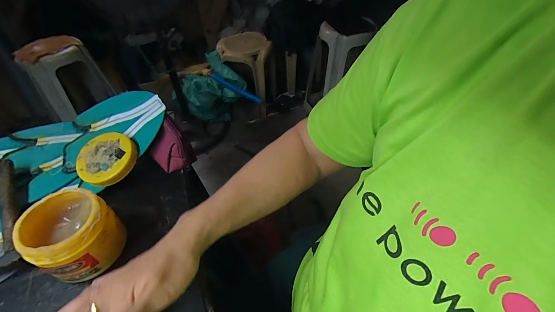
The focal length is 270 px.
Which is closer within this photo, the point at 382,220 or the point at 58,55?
the point at 382,220

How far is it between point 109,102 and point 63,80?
145.3 cm

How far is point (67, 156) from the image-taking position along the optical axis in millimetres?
490

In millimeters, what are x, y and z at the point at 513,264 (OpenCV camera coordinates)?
(135, 62, 155)

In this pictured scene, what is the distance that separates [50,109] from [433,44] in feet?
6.306

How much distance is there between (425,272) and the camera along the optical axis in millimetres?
188

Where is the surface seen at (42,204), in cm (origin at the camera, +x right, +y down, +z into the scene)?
(-29.8, 6.2, 34.2)

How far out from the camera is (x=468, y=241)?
171 millimetres

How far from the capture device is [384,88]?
215 millimetres

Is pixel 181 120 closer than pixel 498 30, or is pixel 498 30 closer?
pixel 498 30

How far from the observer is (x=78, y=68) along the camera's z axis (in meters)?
1.453

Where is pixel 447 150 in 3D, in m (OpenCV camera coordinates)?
(0.109, -0.004, 0.174)

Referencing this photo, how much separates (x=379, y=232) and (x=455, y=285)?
0.189 ft

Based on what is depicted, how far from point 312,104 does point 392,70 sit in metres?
1.678

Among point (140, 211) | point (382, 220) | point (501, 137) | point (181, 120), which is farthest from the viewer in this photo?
point (181, 120)

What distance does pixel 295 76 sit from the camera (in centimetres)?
179.5

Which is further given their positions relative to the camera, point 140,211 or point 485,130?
point 140,211

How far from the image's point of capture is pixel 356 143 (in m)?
0.282

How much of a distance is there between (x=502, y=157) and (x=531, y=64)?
0.051 metres

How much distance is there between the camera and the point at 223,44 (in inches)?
61.86

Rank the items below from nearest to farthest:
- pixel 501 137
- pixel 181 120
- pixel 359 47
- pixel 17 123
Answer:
pixel 501 137 < pixel 359 47 < pixel 181 120 < pixel 17 123

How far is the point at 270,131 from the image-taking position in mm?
1680

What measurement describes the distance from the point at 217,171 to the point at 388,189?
1342mm
